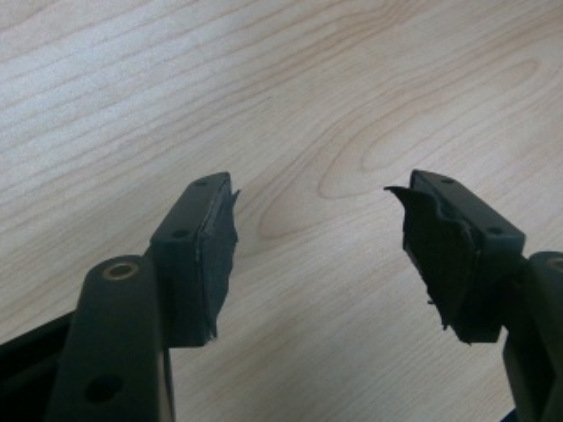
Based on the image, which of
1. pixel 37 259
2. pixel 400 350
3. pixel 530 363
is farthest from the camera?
pixel 400 350

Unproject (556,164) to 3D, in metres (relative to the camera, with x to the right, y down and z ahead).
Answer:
(0.136, -0.023, 0.181)

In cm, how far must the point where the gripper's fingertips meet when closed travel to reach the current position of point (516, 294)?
5.5

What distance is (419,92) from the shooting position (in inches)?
6.75

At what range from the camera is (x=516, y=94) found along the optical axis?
0.18 metres

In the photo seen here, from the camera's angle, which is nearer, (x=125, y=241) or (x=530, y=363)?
(x=530, y=363)

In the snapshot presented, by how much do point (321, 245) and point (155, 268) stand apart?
0.09 meters

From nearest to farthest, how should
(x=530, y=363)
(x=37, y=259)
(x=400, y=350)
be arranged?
(x=530, y=363) < (x=37, y=259) < (x=400, y=350)

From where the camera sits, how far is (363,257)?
16.4cm

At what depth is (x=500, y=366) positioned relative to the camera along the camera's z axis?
0.17 metres

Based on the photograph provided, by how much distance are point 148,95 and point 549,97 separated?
0.19 m

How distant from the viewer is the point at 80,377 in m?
0.05

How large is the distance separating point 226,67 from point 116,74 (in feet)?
0.14

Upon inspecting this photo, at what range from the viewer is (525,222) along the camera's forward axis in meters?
0.18

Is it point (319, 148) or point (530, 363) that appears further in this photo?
point (319, 148)

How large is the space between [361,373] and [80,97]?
0.16 metres

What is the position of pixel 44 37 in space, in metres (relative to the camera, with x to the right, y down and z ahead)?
(-0.089, -0.066, 0.147)

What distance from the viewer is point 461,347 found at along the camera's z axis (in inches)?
6.68

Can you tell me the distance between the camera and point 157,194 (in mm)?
151

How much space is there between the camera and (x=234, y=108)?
15.8cm

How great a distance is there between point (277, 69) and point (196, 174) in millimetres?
56

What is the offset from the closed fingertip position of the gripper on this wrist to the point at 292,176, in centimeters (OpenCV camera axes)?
(-0.4, -1.0, 5.3)

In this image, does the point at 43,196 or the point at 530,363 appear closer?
the point at 530,363

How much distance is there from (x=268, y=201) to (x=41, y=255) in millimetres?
87

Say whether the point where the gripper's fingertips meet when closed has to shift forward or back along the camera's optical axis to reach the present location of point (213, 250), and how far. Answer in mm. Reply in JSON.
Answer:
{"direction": "back", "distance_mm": 21}

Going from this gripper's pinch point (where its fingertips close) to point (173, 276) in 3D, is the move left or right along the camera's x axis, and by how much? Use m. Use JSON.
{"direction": "left", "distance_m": 0.031}

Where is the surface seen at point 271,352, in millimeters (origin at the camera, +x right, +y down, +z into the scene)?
(-4, 58, 156)
